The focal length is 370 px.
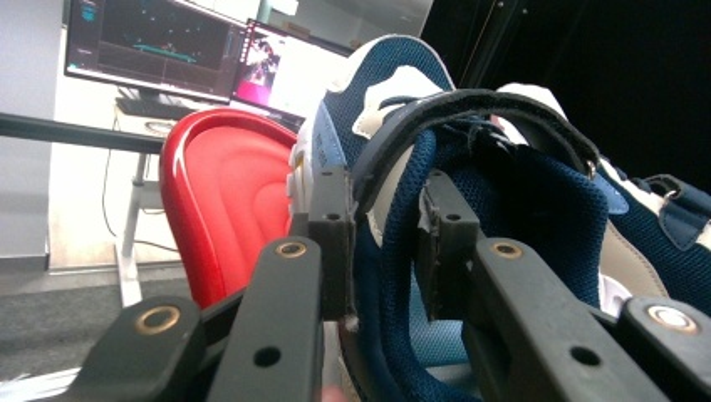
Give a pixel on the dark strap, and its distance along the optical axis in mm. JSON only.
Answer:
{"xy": [470, 113], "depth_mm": 103}

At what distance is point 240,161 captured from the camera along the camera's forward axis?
27.1cm

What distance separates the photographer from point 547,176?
0.110 meters

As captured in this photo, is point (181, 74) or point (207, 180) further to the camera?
point (181, 74)

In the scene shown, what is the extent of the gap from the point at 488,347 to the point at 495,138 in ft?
0.262

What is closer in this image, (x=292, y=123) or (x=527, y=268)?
(x=527, y=268)

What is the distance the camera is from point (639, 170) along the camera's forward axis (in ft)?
3.600

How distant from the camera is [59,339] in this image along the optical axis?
120.7 cm

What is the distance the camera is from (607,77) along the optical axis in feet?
3.897

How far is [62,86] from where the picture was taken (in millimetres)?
1209

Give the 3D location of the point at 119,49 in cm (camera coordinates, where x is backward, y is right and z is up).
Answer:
(-125.8, -82.0, 53.0)

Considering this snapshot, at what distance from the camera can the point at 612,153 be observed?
1163 millimetres

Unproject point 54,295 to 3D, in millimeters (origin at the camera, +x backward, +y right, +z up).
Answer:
(-1350, -1125, -354)

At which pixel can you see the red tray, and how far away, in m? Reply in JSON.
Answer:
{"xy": [223, 201], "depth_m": 0.242}

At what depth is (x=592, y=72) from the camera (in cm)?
122.5

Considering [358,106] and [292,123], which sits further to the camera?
[292,123]

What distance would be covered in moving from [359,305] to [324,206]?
2.8 centimetres

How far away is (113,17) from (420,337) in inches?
59.22

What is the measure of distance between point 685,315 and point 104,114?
1.629m
